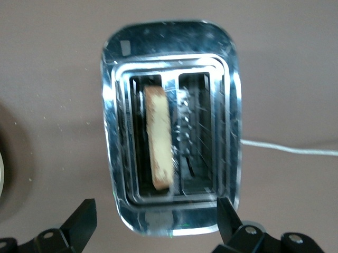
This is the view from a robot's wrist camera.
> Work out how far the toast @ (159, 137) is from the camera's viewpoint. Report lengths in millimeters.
211 mm
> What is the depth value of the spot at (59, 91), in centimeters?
39.5 cm
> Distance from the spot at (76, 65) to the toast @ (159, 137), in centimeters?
27.5 cm
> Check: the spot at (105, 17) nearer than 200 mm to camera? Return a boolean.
false
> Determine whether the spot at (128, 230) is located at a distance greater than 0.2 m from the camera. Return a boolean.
true
